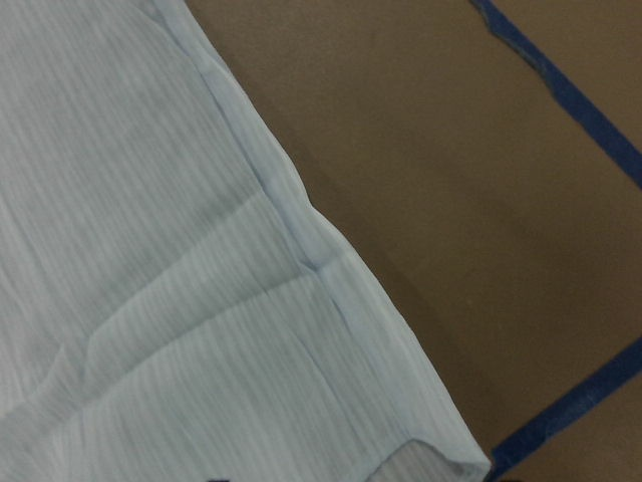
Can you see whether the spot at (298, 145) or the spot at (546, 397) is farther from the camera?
spot at (298, 145)
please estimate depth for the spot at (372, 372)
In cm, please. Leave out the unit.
19.4
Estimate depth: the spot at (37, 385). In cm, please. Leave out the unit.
22.0
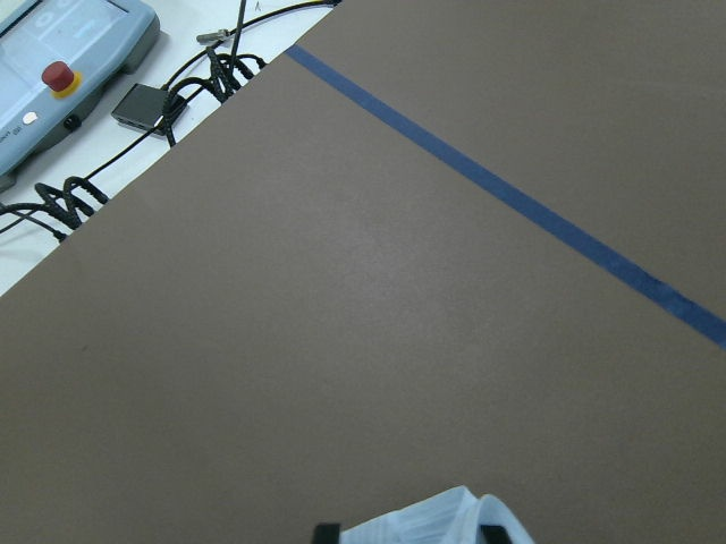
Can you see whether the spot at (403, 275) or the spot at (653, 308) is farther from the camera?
spot at (403, 275)
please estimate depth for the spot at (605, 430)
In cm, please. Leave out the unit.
20.4
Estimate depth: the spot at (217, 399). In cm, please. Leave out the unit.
25.5
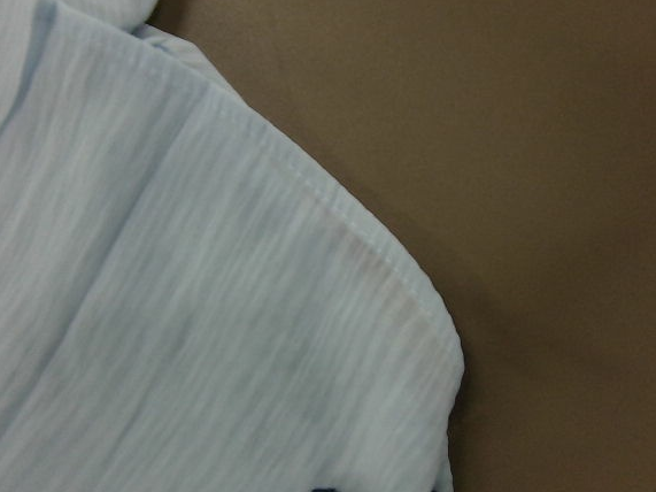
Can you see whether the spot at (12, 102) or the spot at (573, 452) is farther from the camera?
spot at (12, 102)
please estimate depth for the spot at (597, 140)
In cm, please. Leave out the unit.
15.2
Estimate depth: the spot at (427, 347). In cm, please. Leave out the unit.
14.8
